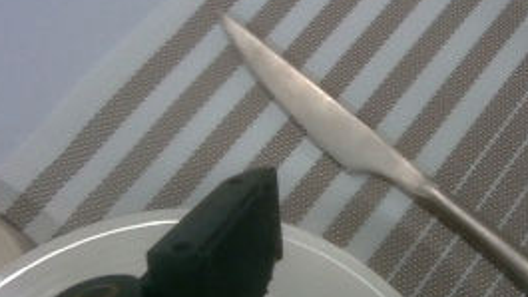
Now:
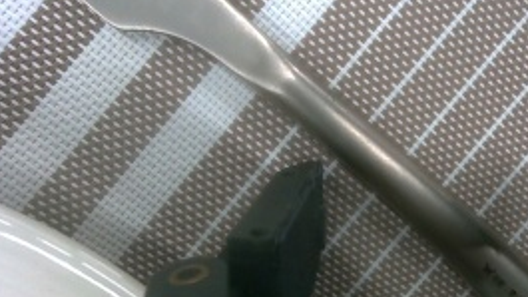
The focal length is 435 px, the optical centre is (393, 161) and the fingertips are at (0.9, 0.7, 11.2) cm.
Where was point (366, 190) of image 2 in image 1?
[475, 252]
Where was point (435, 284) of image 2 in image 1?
out of view
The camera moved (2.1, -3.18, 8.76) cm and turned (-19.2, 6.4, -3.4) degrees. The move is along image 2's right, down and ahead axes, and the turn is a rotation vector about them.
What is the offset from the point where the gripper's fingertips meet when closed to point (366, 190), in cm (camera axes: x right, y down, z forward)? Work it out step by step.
Match in image 1: (475, 252)
Lens distortion: small
With the camera's turn undone = (475, 252) rotated by (19.2, -6.4, 3.4) degrees = (423, 107)
Shift in y = 107 - 190 = -83 px
Pixels from centre = 107 - 161 = -54 px
Depth = (focal length * move down - pixels from centre * move ahead) / shift = (435 * (-3.18) - (-54) * 8.76) / (-83) = (-1383.3 - (-473.04)) / (-83) = -910.26 / (-83) = 11.0 cm
Right of the camera = (x - centre x) * depth / focal length = (366 - 393) * 11.0 / 435 = -0.7 cm
Down from the camera = (y - centre y) * depth / focal length = (190 - 161) * 11.0 / 435 = 0.7 cm
Offset = (right, down, depth) - fingertips = (-0.7, 0.7, 11.0) - (0.9, 0.7, 11.2) = (-1.6, 0.0, -0.2) cm
Between the fingers? yes
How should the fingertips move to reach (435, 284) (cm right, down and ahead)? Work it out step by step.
Match in image 1: out of view, so can't triangulate
Estimated depth: about 11.9 cm
Right of the camera = (x - centre x) * depth / focal length = (435 - 393) * 11.9 / 435 = 1.1 cm
Down from the camera = (y - centre y) * depth / focal length = (284 - 161) * 11.9 / 435 = 3.4 cm
Offset = (right, down, depth) - fingertips = (1.1, 3.4, 11.9) - (0.9, 0.7, 11.2) = (0.2, 2.7, 0.7) cm
Between the fingers? no
